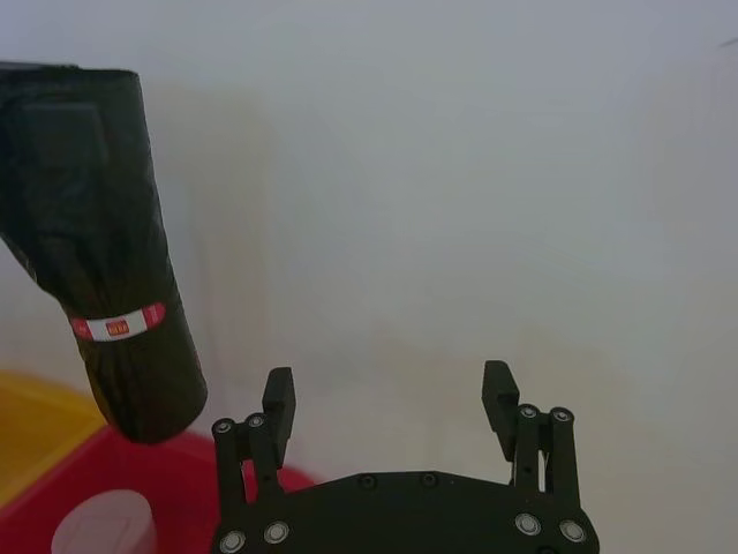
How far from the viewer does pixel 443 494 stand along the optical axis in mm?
105

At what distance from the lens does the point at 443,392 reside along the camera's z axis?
251 mm

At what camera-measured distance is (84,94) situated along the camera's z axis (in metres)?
0.139

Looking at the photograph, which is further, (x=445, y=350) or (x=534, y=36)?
(x=445, y=350)

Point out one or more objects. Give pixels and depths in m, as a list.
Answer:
- roll [108, 254]: 0.164 m

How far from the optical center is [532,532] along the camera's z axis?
95mm

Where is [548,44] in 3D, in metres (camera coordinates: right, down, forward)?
(0.069, -0.090, 0.174)

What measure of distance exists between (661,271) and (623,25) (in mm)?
98

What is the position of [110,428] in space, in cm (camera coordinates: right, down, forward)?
(-19.9, 11.6, 34.3)

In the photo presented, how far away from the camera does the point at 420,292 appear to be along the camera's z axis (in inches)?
9.25

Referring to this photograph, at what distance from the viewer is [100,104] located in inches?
5.59

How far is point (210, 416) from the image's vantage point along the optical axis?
1.099 ft

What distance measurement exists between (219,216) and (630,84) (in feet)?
0.698

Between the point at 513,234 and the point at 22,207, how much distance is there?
7.43 inches

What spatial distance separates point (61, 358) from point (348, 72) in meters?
0.340

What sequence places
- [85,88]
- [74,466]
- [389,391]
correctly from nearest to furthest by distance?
[85,88]
[389,391]
[74,466]

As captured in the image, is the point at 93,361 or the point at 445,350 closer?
the point at 93,361

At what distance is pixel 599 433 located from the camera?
8.76 inches
